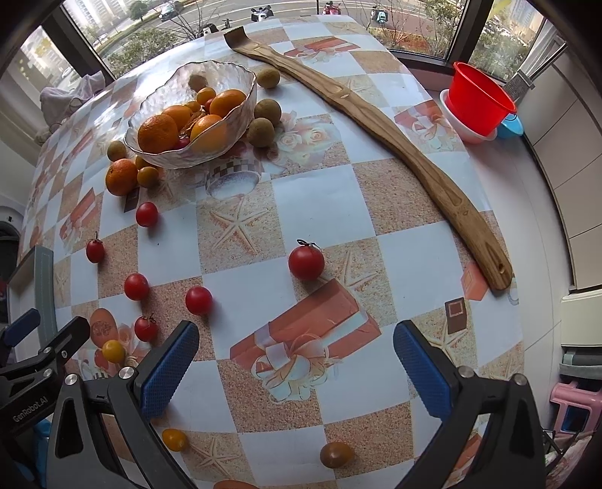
The span of the red cherry tomato near (x=306, y=260) from edge to edge is 2.3 cm.
